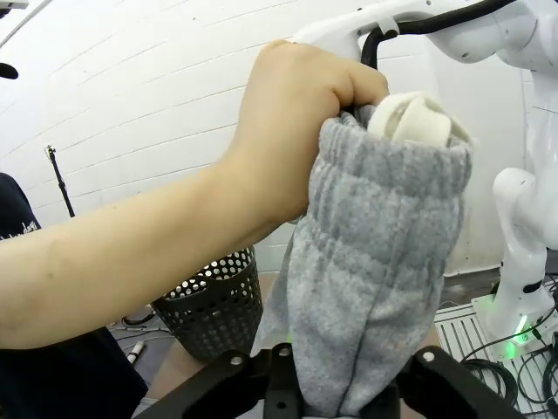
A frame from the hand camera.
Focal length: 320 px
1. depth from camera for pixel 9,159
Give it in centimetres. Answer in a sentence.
The camera sees pixel 9,159 at a depth of 211.0 centimetres.
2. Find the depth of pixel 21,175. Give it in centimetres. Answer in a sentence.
The range from the camera to pixel 21,175 is 215.2 centimetres.
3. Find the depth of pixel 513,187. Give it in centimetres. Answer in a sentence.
From where the picture was taken, pixel 513,187 is about 53.2 centimetres away.
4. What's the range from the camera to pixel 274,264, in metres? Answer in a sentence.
Pixel 274,264 lies at roughly 2.085 metres from the camera.
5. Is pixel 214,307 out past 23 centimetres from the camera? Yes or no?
yes
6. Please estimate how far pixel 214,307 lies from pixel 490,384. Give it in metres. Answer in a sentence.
The distance from pixel 214,307 to pixel 490,384 is 0.623 metres.
